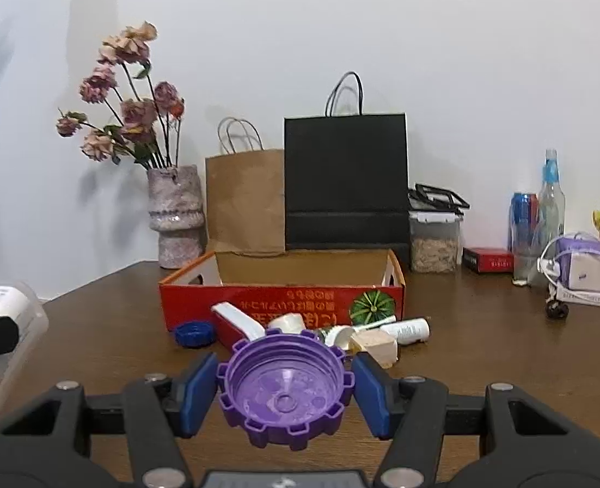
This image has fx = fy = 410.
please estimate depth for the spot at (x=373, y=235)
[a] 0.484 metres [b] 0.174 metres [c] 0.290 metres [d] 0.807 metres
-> [d]
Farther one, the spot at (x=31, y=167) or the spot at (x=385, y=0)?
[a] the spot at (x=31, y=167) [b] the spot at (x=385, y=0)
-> [a]
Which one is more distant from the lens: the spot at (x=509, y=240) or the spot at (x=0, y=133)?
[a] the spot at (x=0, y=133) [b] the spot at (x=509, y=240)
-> [a]
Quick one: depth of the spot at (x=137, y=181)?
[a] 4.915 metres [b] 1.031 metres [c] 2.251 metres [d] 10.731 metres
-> [b]
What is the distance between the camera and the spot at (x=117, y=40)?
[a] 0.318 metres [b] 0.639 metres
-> [b]
